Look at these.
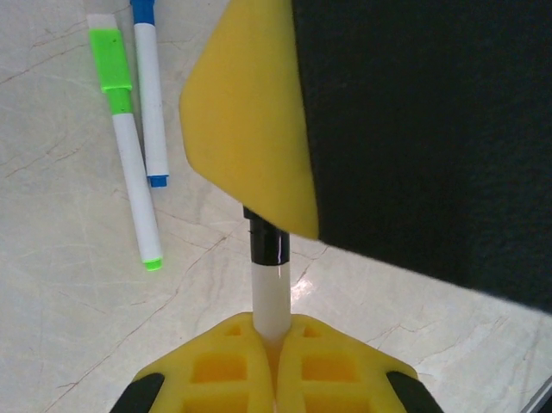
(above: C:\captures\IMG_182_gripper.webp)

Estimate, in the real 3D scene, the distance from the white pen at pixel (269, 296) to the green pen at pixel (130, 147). 107mm
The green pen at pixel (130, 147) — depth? 150mm
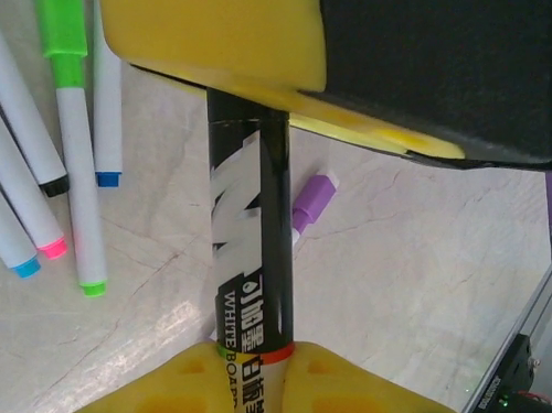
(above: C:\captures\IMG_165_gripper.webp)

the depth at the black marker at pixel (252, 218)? 79mm
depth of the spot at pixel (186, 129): 181mm
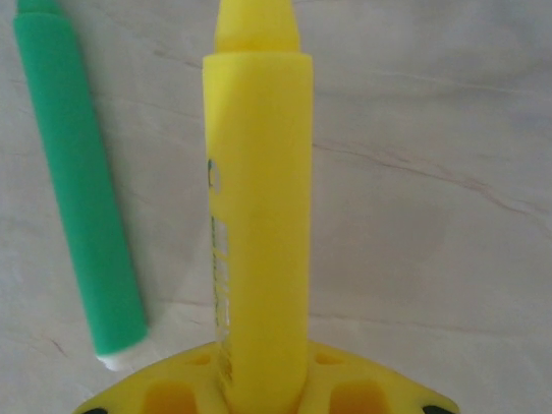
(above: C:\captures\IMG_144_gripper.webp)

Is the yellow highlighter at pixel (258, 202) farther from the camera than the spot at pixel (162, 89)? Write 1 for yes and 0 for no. 0
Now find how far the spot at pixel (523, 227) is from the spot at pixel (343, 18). 71mm
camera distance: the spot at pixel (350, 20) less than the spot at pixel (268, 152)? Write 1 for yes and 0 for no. 0
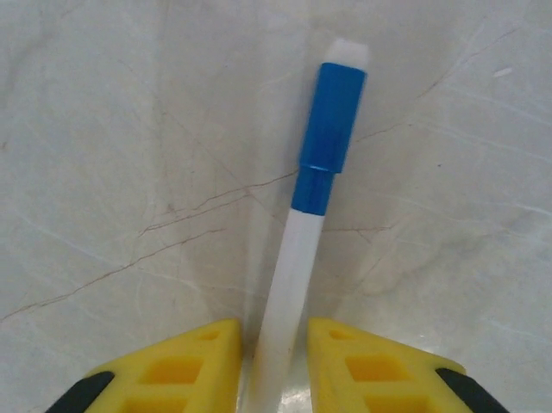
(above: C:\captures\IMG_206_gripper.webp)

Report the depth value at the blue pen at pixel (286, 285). 87mm
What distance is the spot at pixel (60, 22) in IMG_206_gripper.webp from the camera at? 85mm
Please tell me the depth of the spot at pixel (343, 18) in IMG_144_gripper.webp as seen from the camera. 103mm
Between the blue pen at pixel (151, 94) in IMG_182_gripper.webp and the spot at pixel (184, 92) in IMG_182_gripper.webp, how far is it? 104mm
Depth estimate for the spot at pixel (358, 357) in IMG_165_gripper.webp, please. 279mm
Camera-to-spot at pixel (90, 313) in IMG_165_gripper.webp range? 157mm
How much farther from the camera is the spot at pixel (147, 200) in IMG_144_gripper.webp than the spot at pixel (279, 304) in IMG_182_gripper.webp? 37mm
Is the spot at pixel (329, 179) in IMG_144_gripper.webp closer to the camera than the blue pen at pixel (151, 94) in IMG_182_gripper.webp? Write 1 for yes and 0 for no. 1
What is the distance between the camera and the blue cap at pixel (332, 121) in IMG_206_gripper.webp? 77mm
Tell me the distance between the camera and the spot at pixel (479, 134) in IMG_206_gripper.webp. 91mm
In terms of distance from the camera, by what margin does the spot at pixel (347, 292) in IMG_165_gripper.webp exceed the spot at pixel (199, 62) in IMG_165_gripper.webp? 209mm
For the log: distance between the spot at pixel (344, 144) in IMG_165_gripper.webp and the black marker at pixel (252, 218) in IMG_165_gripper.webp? 187mm
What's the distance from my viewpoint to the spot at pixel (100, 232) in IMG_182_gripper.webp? 156mm
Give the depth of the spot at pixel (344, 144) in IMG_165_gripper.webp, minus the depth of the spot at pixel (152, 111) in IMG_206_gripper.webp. 168mm
